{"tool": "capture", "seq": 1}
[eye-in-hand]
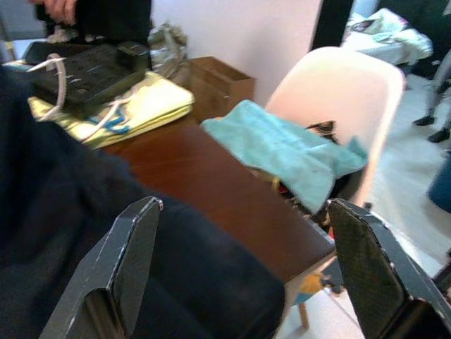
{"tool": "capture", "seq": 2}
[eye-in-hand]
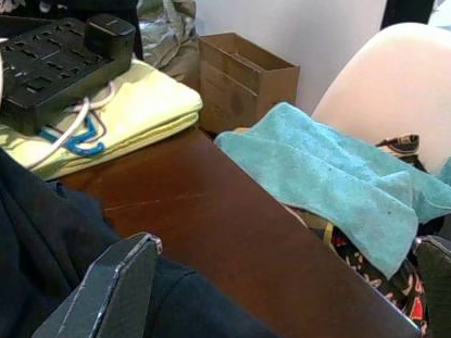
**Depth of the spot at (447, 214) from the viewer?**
~56.7 centimeters

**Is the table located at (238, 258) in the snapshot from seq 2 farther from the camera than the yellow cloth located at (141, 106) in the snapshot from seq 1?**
Nope

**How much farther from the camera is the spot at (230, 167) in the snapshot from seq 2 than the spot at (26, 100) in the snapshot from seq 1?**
23.8 centimeters

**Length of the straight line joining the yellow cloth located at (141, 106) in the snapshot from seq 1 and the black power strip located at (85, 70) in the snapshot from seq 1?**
~9.5 centimeters

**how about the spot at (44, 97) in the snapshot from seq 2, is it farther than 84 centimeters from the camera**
Nope

